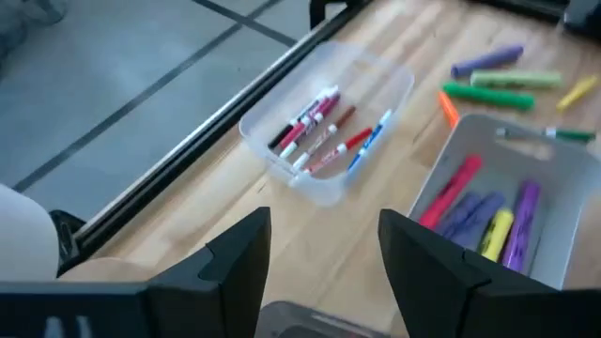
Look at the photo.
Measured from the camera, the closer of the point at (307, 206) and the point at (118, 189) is the point at (307, 206).
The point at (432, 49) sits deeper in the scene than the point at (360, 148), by 0.1m.
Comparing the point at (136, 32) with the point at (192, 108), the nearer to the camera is the point at (192, 108).
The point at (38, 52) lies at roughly 2.2m from the camera.
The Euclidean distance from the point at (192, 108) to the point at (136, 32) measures 1.0m.
